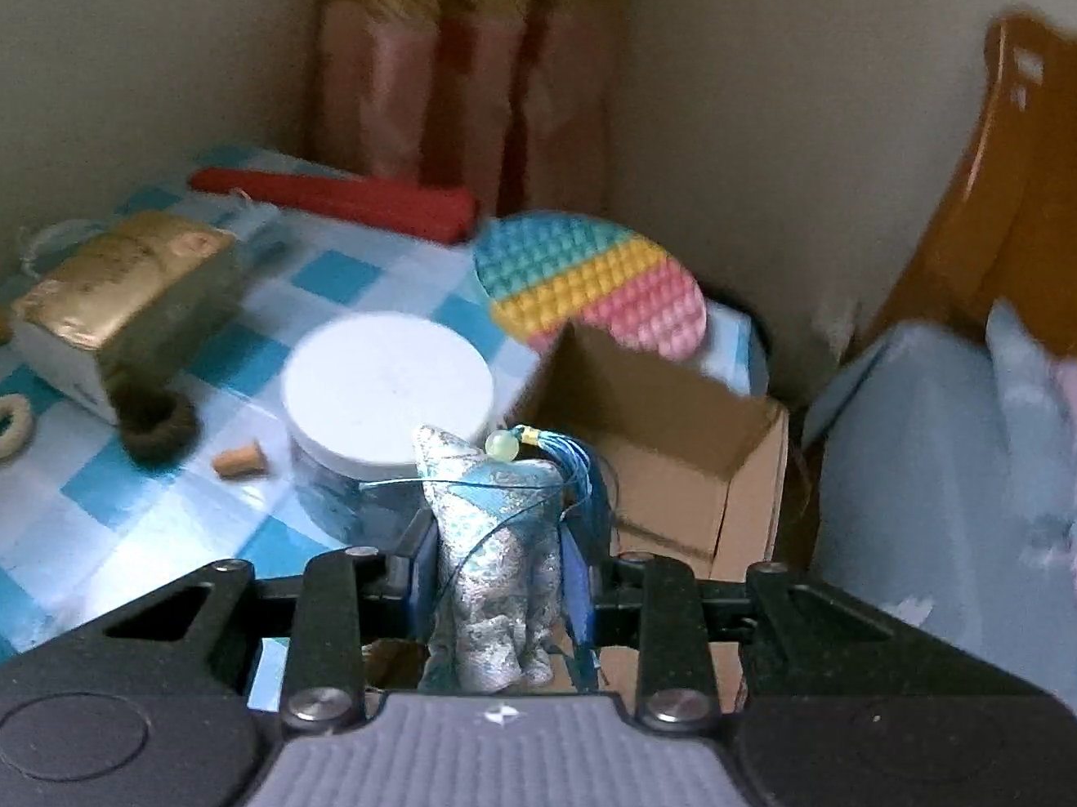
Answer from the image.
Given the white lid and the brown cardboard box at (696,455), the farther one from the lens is the brown cardboard box.
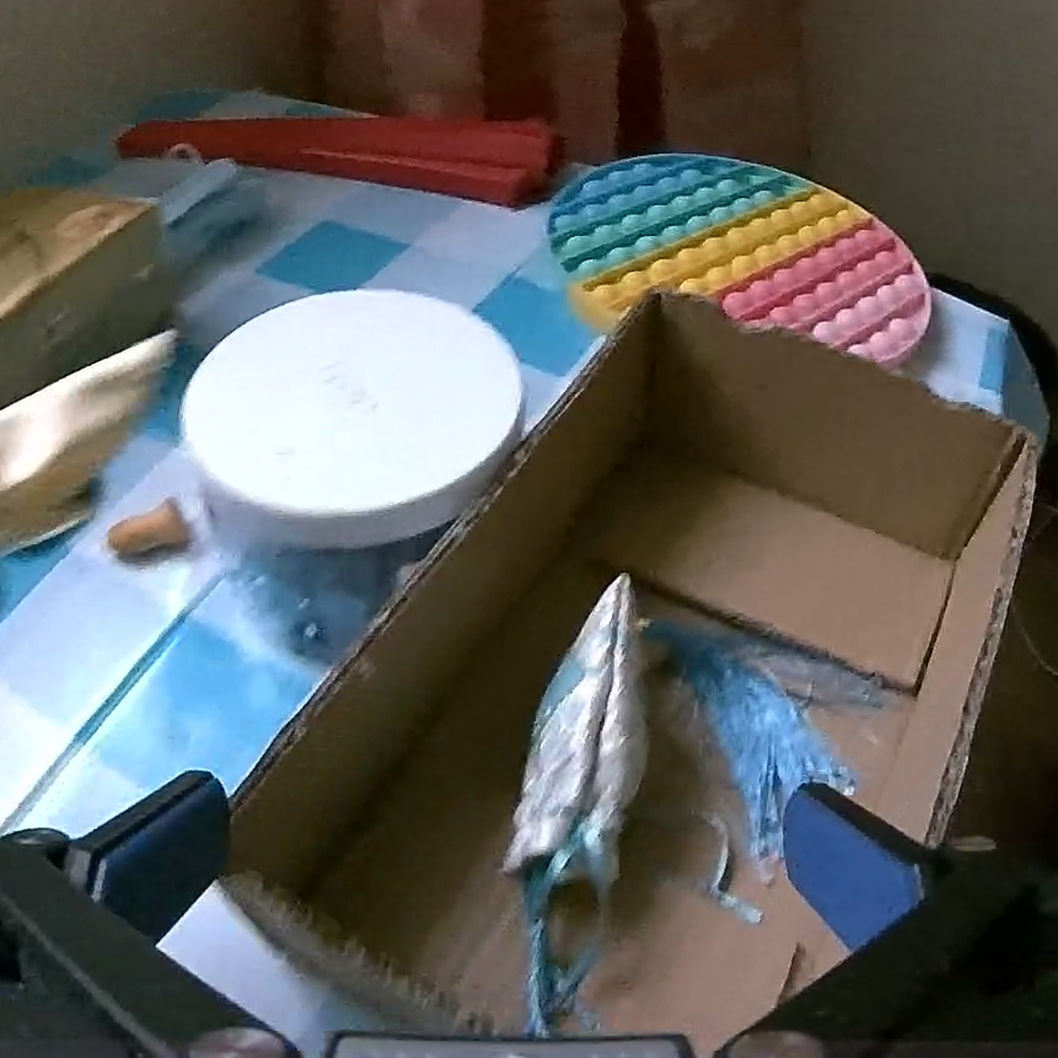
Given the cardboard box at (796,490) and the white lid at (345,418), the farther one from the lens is the cardboard box.
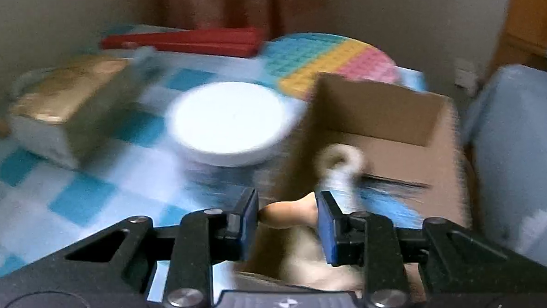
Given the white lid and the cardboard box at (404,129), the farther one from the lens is the cardboard box.
